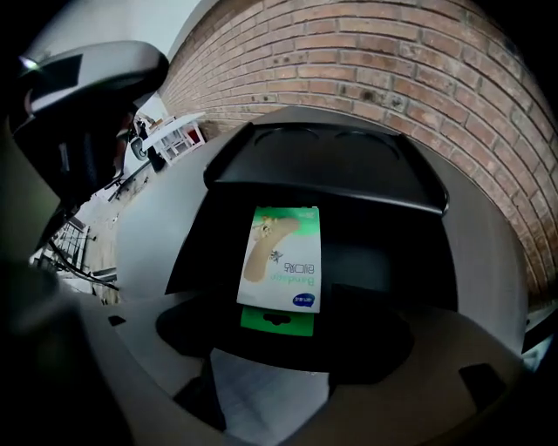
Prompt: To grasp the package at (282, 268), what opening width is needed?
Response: 0.054 meters

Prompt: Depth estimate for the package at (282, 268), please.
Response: 0.084 meters

